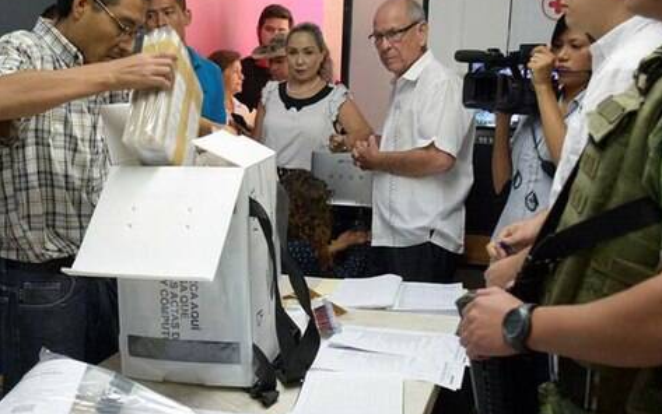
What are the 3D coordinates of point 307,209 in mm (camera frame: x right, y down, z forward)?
(-78, 7, 2208)

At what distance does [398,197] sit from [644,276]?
1817 millimetres

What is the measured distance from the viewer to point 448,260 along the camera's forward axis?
261 cm

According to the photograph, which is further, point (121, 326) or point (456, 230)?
point (456, 230)

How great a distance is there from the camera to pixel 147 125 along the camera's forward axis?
106 cm

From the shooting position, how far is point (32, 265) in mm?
1448

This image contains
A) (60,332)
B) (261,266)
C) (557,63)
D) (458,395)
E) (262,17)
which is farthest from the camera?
(262,17)

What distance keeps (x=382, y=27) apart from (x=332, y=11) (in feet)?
3.71

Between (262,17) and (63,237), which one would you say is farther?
(262,17)

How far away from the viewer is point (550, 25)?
3216 mm

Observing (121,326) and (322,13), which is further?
(322,13)

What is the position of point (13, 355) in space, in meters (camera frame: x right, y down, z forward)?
(-0.67, 0.31, 1.44)

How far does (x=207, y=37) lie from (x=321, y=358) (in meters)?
2.86

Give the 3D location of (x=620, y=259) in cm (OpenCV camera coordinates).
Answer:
(33, 6, 75)

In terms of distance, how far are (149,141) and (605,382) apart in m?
0.73

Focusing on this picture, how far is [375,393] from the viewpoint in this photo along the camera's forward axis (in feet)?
3.84

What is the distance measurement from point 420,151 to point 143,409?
1.69m

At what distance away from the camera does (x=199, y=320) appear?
114cm

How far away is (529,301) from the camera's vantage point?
0.89 m

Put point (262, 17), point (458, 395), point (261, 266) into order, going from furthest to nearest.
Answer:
point (262, 17), point (458, 395), point (261, 266)

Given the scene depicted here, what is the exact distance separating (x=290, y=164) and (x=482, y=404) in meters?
1.84

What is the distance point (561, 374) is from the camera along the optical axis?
84cm

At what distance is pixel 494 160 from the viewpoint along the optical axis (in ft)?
8.03
